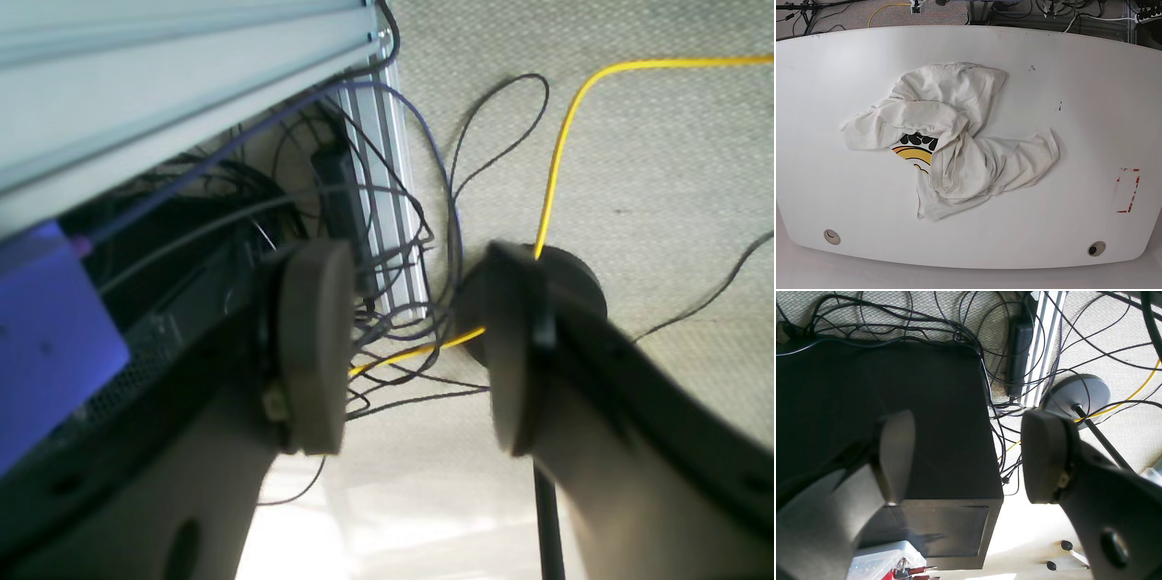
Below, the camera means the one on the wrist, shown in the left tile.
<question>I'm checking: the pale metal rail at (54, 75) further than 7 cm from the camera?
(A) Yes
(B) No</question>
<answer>A</answer>
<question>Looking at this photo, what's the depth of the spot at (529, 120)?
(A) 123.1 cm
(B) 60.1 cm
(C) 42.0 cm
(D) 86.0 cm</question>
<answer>B</answer>
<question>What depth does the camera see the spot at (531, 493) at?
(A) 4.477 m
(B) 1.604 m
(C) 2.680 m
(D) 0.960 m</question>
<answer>D</answer>
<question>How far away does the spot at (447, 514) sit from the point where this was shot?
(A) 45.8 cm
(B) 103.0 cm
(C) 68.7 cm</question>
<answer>B</answer>
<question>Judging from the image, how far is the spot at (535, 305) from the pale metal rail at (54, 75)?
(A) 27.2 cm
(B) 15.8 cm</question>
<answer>B</answer>
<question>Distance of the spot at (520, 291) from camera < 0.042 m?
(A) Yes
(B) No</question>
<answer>B</answer>
